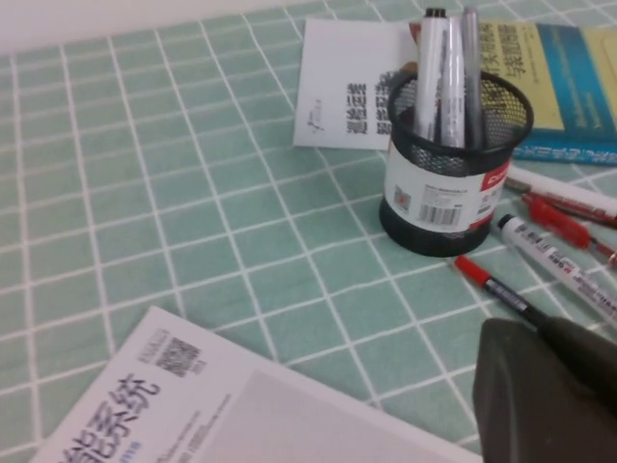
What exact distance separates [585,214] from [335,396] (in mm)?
239

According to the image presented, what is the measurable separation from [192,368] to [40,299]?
0.126m

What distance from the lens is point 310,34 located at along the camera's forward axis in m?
0.648

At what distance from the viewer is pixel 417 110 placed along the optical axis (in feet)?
1.235

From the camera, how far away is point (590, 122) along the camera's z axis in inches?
19.39

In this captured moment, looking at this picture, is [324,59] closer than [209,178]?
No

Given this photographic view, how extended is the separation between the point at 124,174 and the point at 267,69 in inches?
7.71

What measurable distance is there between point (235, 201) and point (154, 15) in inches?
11.62

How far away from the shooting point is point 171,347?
14.97 inches

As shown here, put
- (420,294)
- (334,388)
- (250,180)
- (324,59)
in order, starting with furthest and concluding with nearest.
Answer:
1. (324,59)
2. (250,180)
3. (420,294)
4. (334,388)

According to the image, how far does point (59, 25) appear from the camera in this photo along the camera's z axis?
2.054ft

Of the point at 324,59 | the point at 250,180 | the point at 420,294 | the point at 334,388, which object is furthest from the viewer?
the point at 324,59

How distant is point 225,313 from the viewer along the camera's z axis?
39.8 cm

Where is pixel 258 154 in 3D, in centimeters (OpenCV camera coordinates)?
(-3.8, -7.4, 51.3)

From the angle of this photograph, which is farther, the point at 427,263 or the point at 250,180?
the point at 250,180

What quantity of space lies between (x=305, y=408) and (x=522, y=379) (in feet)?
0.902

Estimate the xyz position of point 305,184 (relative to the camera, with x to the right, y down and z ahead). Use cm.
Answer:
(0.2, -4.5, 48.6)

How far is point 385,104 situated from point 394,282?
0.214 meters

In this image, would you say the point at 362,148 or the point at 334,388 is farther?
the point at 362,148

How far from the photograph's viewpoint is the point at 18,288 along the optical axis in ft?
1.365

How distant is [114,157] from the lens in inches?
20.15

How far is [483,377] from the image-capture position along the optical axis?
0.113m

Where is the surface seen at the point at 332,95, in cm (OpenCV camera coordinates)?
(2.9, -13.9, 56.9)
